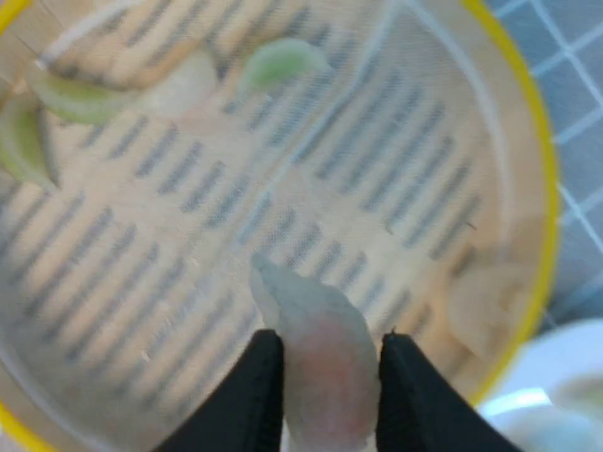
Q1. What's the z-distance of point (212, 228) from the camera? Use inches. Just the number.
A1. 10.0

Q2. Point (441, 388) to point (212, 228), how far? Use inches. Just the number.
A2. 7.0

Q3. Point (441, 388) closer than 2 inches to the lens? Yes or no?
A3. no

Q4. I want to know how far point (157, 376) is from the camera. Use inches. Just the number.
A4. 10.1

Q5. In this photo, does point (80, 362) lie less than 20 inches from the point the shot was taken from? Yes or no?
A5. yes

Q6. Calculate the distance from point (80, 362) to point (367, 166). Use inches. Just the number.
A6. 6.1

